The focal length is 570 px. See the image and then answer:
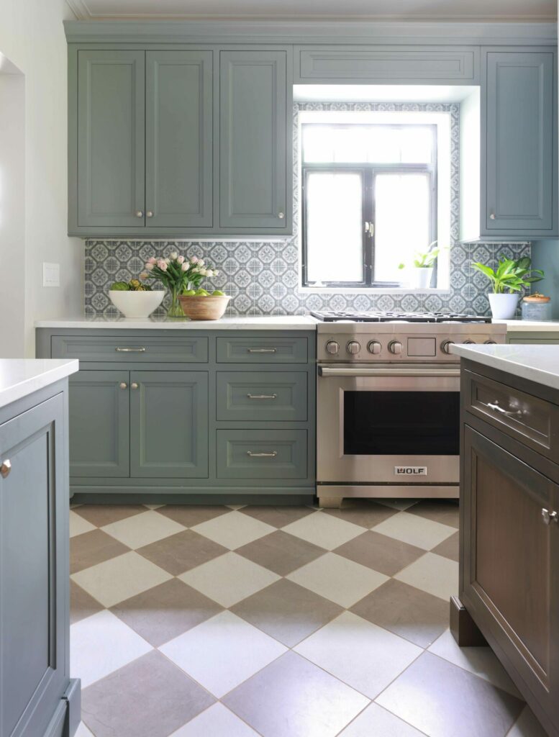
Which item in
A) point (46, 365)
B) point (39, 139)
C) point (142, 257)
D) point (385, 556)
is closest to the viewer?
point (46, 365)

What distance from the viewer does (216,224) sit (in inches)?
121

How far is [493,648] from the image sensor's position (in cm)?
147

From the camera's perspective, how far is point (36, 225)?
8.90 feet

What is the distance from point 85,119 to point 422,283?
83.4 inches

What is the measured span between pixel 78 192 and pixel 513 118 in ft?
7.78

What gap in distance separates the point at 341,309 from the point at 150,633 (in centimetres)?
226

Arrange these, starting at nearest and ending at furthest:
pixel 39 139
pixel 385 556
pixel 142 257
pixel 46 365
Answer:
pixel 46 365 → pixel 385 556 → pixel 39 139 → pixel 142 257

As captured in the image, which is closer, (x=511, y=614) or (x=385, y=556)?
(x=511, y=614)

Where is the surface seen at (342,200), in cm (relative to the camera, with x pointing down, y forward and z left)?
(-105, 357, -39)

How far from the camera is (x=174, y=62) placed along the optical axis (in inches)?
119

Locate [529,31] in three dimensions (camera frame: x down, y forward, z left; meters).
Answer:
(-1.78, 3.03, -1.32)

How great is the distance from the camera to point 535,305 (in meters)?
3.14

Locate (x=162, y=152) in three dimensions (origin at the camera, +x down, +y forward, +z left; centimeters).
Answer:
(-115, 305, 62)

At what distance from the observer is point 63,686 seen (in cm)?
132

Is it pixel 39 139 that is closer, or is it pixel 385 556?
pixel 385 556

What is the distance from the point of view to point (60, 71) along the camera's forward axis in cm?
295

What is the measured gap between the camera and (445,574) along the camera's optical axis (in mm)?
2135

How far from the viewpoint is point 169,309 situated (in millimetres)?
3152

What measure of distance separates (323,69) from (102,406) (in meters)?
2.11

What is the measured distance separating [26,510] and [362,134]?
10.3 feet

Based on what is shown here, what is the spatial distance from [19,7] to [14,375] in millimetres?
2146
